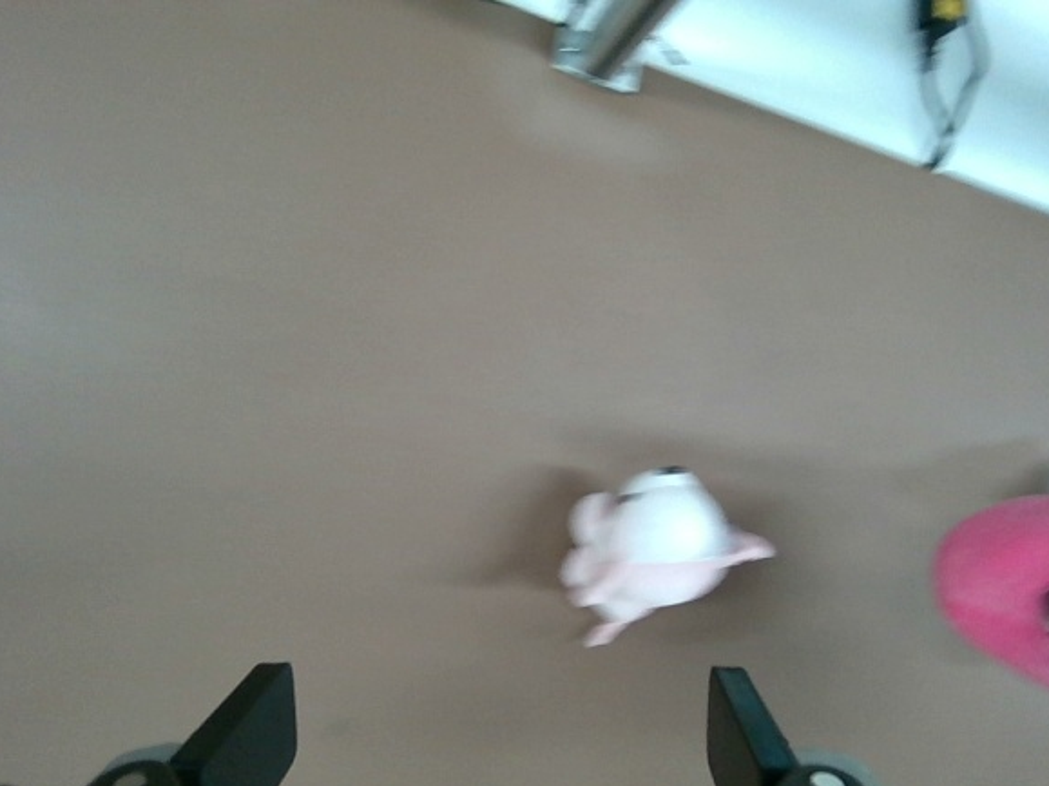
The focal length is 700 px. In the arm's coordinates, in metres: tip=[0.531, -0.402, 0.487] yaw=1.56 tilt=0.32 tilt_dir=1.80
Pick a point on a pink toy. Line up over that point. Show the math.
Pink toy: at (658, 544)
Where the gripper would land: (369, 509)
Offset right in the image ≈ 0.206 m
Offset up in the image ≈ -0.023 m
Image right, in the arm's axes = (cos(yaw), sin(yaw)) = (cos(1.56), sin(1.56)) = (0.011, 1.000)
Image up, in the arm's axes = (-sin(yaw), cos(yaw)) = (-1.000, 0.011)
Move = offset right * image right + offset up * image up = 0.206 * (0.011, 1.000) + (-0.023) * (-1.000, 0.011) = (0.025, 0.206) m
New position = tip + move = (0.531, -0.402) + (0.025, 0.206) = (0.556, -0.196) m
Length of the move = sqrt(0.025^2 + 0.206^2) = 0.208 m
Lined up already (within 0.02 m)? 0.208 >= 0.02, so no
